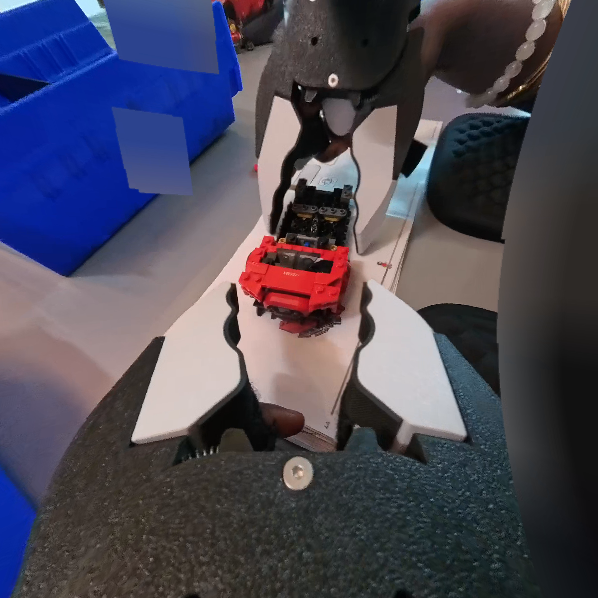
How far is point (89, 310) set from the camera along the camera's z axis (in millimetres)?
192

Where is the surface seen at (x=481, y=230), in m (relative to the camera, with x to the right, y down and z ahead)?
(0.147, -0.056, 0.202)

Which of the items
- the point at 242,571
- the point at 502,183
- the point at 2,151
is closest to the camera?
the point at 242,571

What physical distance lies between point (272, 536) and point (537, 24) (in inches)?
11.98

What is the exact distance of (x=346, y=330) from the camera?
0.171 m

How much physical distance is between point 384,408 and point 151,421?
0.060 metres

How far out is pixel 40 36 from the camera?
275 mm

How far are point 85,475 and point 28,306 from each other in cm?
22.3

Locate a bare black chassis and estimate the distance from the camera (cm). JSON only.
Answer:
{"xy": [318, 216], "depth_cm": 20.9}

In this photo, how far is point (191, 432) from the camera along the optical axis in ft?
0.201

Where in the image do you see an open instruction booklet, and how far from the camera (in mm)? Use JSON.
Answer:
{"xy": [291, 365], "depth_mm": 161}

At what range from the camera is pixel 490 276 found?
18.7cm

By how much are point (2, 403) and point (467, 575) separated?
24.8 centimetres

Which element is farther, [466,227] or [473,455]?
[466,227]

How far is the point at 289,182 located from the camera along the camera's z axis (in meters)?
0.199

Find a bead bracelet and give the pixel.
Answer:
[517,58]

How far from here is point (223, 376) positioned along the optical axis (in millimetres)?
75

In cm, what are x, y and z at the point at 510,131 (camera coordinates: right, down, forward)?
(21.1, -16.7, 25.0)

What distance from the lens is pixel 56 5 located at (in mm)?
278

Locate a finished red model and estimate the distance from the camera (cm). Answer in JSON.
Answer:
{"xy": [249, 6], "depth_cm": 44.3}

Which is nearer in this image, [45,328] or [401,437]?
[401,437]
